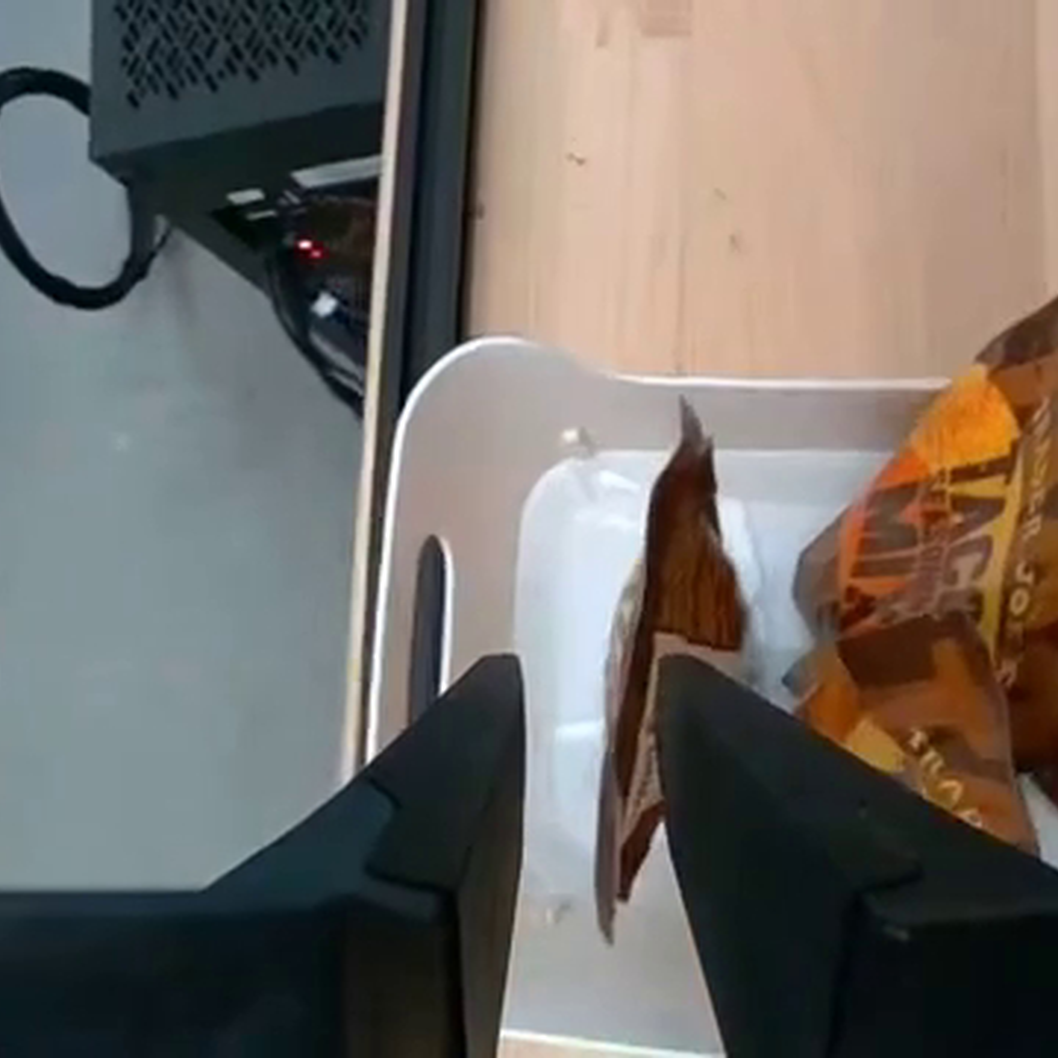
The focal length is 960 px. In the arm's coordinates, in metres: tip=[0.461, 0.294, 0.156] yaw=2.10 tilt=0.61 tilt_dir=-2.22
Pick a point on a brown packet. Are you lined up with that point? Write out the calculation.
Brown packet: at (680, 603)
Spot straight below the gripper: (694, 726)
Error right in the picture: about 0.006 m
Error up in the picture: about 0.018 m
Picture right, in the arm's axes = (cos(yaw), sin(yaw)) = (cos(2.10), sin(2.10)) = (-0.505, 0.863)
Picture up, in the arm's axes = (-sin(yaw), cos(yaw)) = (-0.863, -0.505)
Move = error right * picture right + error up * picture up = 0.006 * (-0.505, 0.863) + 0.018 * (-0.863, -0.505) = (-0.019, -0.004) m
New position = tip + move = (0.461, 0.294) + (-0.019, -0.004) = (0.442, 0.290) m
Length of the move = sqrt((-0.019)^2 + (-0.004)^2) = 0.019 m
Lined up (within 0.02 m)? 0.019 < 0.02, so yes
